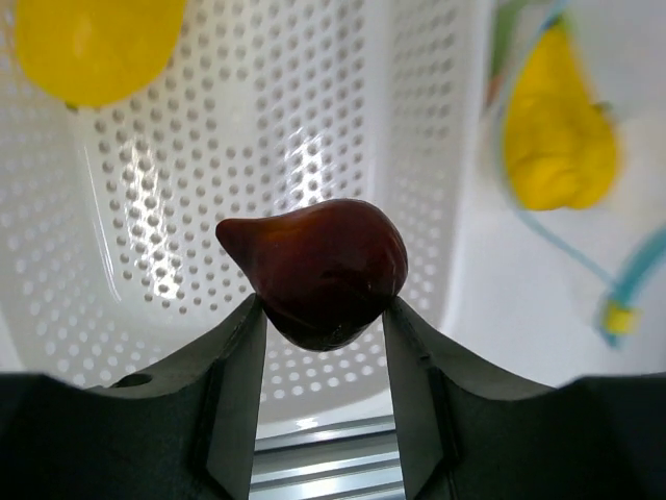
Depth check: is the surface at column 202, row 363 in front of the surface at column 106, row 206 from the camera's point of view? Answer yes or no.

yes

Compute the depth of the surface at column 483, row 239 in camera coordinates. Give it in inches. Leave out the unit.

13.0

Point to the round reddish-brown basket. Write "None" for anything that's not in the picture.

None

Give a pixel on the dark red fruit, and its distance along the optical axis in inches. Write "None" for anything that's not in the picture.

column 323, row 273, 4.6 in

